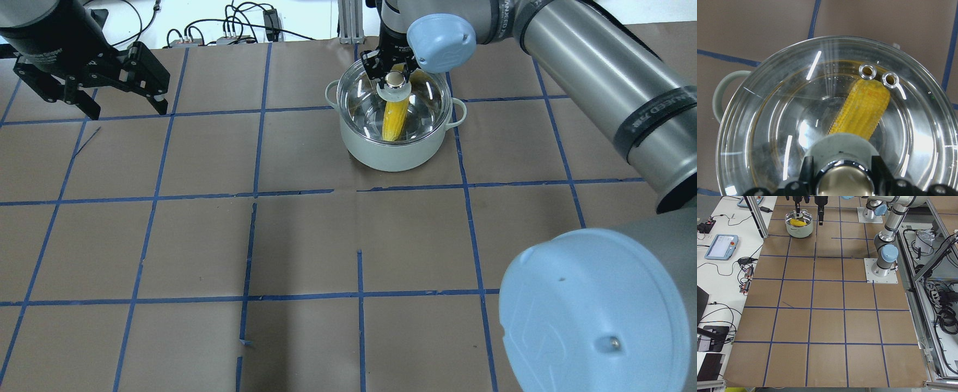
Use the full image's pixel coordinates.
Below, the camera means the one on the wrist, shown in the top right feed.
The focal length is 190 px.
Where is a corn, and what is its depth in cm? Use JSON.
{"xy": [864, 106], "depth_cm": 22.6}
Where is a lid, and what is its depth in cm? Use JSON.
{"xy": [778, 122], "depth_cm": 26.3}
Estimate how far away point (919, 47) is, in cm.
32.2
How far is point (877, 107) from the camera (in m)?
0.226
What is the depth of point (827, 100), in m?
0.294
